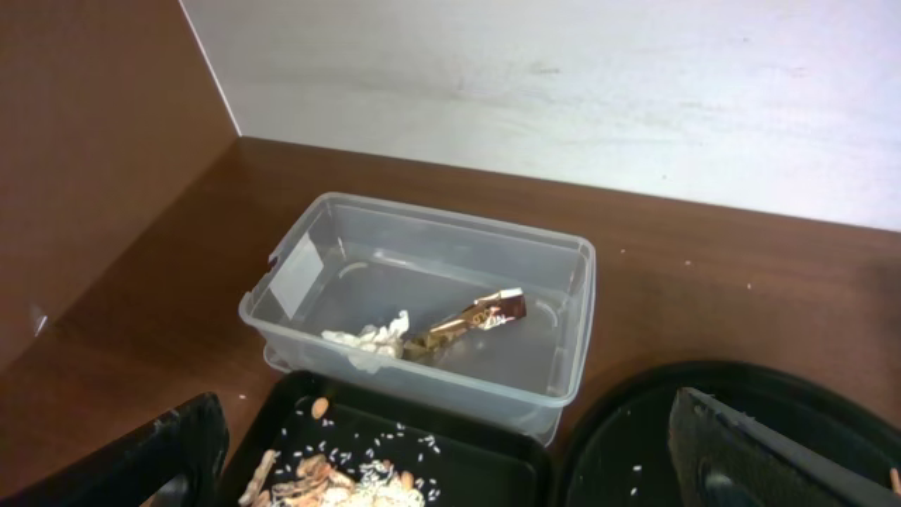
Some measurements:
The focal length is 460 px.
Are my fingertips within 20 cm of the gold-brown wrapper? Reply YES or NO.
NO
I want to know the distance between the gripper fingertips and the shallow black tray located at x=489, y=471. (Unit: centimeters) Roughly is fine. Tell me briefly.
About 36 cm.
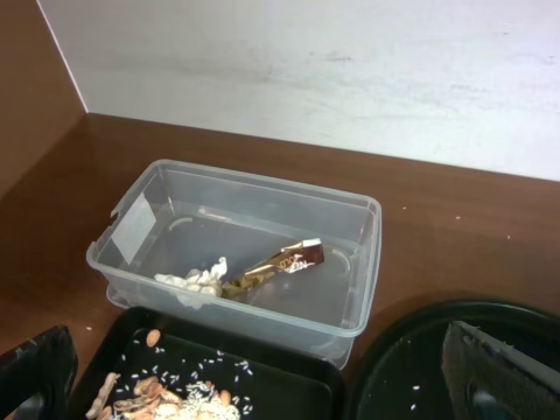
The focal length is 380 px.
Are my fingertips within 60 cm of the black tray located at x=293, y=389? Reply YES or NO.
YES
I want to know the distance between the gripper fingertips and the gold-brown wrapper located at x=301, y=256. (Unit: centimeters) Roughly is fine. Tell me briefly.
About 41 cm.
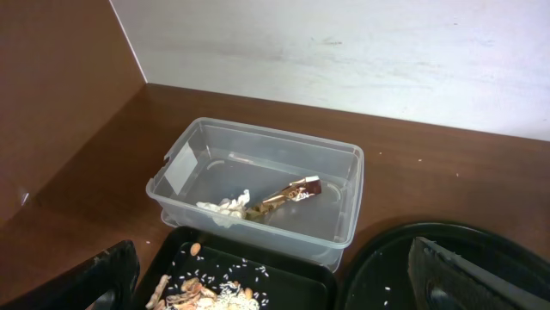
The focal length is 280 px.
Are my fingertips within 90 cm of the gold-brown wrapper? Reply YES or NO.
YES
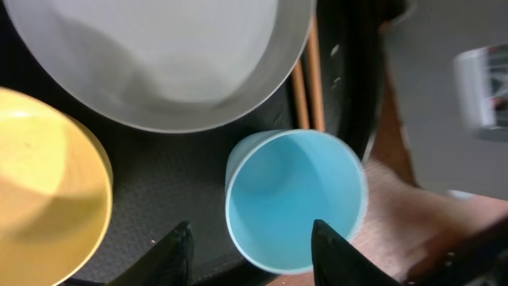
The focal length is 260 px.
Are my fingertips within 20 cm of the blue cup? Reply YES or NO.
YES
